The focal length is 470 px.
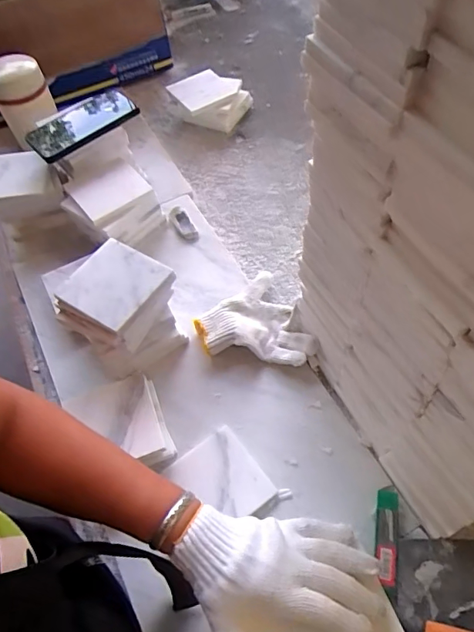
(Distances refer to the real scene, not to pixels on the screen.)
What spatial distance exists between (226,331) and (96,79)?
2.178ft

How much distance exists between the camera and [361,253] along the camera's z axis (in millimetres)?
398

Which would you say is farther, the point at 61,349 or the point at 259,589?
the point at 61,349

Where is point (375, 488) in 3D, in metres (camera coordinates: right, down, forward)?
(0.158, 0.196, 0.524)

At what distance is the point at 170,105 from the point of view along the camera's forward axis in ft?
3.010

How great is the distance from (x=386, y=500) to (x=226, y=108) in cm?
72.3

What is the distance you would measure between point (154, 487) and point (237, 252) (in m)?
0.422

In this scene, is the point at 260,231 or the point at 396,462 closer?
the point at 396,462

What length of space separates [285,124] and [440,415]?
0.700 metres

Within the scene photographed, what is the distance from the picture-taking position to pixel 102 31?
2.963 ft

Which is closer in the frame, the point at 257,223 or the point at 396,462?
the point at 396,462

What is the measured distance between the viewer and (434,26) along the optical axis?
23.3cm

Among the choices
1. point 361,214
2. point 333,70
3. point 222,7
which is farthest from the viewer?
point 222,7

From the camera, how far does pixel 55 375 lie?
0.663 meters

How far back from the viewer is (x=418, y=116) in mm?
265

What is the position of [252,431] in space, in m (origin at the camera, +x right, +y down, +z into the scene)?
(0.020, 0.144, 0.580)

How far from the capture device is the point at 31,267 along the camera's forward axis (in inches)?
29.67

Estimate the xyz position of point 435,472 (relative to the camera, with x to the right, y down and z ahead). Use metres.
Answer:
(0.194, 0.153, 0.449)

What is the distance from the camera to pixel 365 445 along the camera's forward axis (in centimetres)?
56.4

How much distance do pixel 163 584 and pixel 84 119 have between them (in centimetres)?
68.0

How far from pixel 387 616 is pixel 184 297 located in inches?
18.33

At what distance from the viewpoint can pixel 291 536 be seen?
42.0 centimetres

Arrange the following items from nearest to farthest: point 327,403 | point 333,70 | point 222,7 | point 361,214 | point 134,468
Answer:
point 333,70
point 361,214
point 134,468
point 327,403
point 222,7
